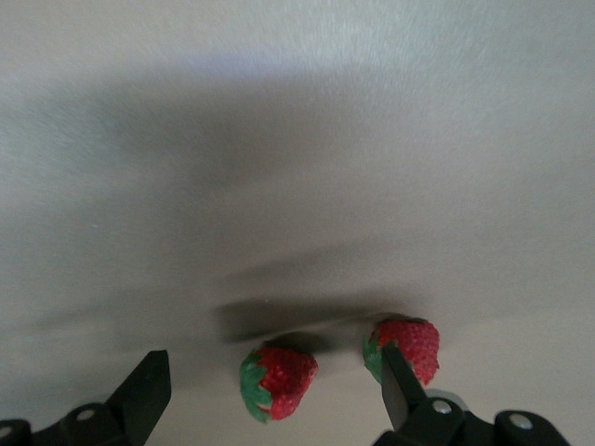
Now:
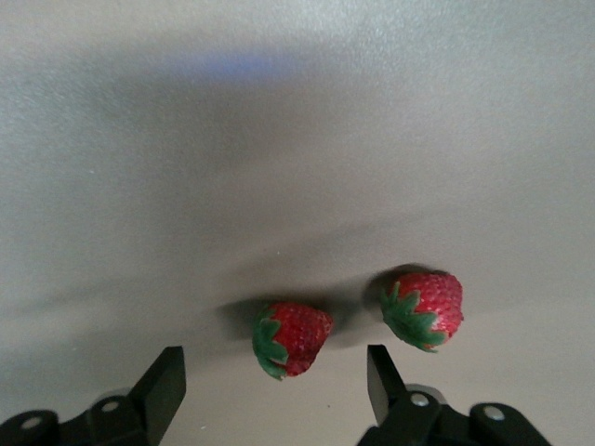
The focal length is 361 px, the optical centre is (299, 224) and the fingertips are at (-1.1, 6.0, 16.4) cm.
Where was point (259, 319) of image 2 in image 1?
[246, 364]
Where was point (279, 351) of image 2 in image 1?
[264, 396]
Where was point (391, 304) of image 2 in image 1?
[371, 351]
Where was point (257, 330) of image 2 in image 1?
[244, 375]
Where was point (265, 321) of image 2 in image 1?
[252, 367]
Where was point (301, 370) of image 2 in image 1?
[286, 414]
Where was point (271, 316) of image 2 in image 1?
[257, 362]
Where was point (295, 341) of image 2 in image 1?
[279, 387]
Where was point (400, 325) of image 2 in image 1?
[379, 372]
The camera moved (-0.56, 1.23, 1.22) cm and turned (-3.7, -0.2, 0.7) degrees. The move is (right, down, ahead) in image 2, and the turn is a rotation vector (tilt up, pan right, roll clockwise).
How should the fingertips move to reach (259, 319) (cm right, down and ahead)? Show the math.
Match in image 1: (246, 364)
Lens distortion: small
With the camera's turn undone = (246, 364) rotated by (3.7, 0.2, -0.7) degrees = (250, 338)
Shift in y = 338 - 319 = 19 px
Pixels from centre = 338 - 224 = 114 px
Depth = (focal length · move down - pixels from centre · move ahead) / shift = (361 · 1.23 - 114 · 1.22) / 19 = (444.03 - 139.08) / 19 = 304.95 / 19 = 16.1 cm
Right of the camera = (x - centre x) · depth / focal length = (259 - 299) · 16.1 / 361 = -1.8 cm
Down from the camera = (y - centre y) · depth / focal length = (319 - 224) · 16.1 / 361 = 4.2 cm
Offset = (right, down, depth) - fingertips = (-1.8, 4.2, 16.1) - (-1.1, 6.0, 16.4) = (-0.7, -1.8, -0.3) cm
If I closed now, would that point be between the fingertips? maybe
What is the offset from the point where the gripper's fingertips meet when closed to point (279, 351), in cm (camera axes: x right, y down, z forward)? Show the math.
Match in image 1: (264, 396)
Lens distortion: small
With the camera's turn undone = (264, 396) rotated by (3.7, 0.2, -0.7) degrees = (268, 369)
Shift in y = 369 - 351 = 18 px
Pixels from centre = 369 - 224 = 145 px
Depth = (focal length · move down - pixels from centre · move ahead) / shift = (361 · 1.23 - 145 · 1.22) / 18 = (444.03 - 176.9) / 18 = 267.13 / 18 = 14.8 cm
Right of the camera = (x - centre x) · depth / focal length = (279 - 299) · 14.8 / 361 = -0.8 cm
Down from the camera = (y - centre y) · depth / focal length = (351 - 224) · 14.8 / 361 = 5.2 cm
Offset = (right, down, depth) - fingertips = (-0.8, 5.2, 14.8) - (-1.1, 6.0, 16.4) = (0.3, -0.8, -1.6) cm
If I closed now, would that point be between the fingertips? yes
